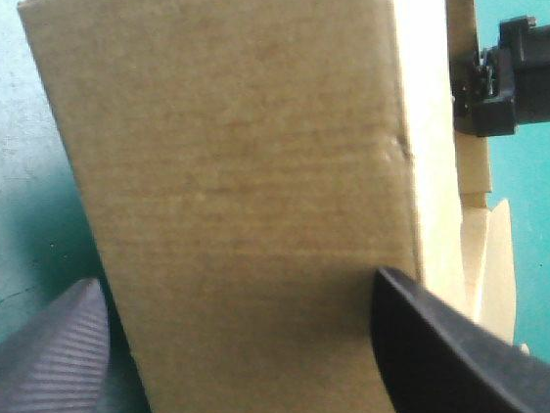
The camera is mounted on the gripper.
<question>What is the depth gap between the gripper fingertips and the box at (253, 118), along the approach direction only?</question>
<answer>For the fingertips to be even with the box, the arm must advance 0.6 inches.</answer>
<question>you need to point at the box - up or down in your camera picture?</question>
<answer>To be aimed dead at the box, I should move in my camera view up.</answer>
